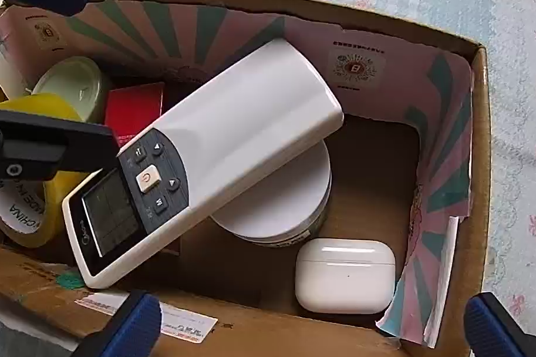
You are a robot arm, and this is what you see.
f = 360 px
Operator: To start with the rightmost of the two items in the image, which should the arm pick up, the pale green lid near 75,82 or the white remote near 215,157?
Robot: the white remote
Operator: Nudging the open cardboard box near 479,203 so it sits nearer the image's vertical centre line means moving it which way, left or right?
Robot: left
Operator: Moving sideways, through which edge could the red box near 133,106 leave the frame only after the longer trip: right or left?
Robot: right
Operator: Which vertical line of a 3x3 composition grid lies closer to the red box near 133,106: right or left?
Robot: left
